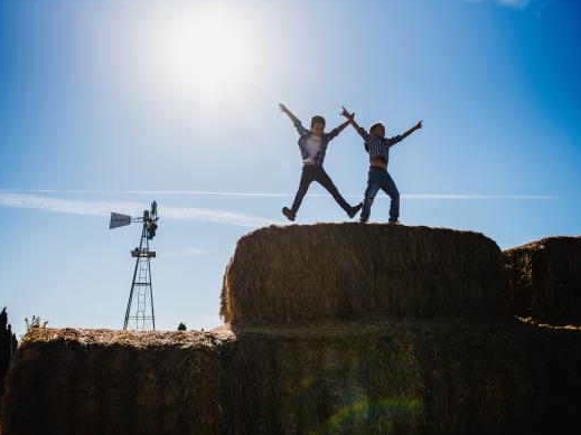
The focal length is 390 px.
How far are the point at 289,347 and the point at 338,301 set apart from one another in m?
1.64

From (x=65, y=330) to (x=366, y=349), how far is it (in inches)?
145

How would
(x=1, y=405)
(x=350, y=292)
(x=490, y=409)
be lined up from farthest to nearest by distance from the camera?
(x=350, y=292), (x=490, y=409), (x=1, y=405)

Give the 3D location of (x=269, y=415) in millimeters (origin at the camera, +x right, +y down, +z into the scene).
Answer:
(-254, 2353, 4608)

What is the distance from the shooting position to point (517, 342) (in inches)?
215

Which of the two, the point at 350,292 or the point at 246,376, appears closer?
the point at 246,376

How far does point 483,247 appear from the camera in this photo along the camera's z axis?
24.4 feet

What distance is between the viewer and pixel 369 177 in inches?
328

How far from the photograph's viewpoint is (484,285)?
7.16 metres

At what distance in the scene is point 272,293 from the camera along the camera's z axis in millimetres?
6353

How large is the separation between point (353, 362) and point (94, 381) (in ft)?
9.85

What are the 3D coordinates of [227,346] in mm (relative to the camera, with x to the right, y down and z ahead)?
(-762, 1563, 4697)

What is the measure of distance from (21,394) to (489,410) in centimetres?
546

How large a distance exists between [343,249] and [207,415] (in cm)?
336

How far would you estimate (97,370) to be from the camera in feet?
13.7

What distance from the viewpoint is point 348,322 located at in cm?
593

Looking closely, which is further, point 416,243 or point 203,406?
point 416,243

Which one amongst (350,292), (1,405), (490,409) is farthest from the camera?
(350,292)

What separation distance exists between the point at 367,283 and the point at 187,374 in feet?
10.9

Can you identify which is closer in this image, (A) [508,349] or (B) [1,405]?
(B) [1,405]

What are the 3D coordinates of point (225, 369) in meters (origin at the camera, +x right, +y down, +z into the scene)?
(-0.76, 1.78, 4.53)

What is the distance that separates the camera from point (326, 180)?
8.24 m

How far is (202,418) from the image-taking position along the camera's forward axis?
13.9ft
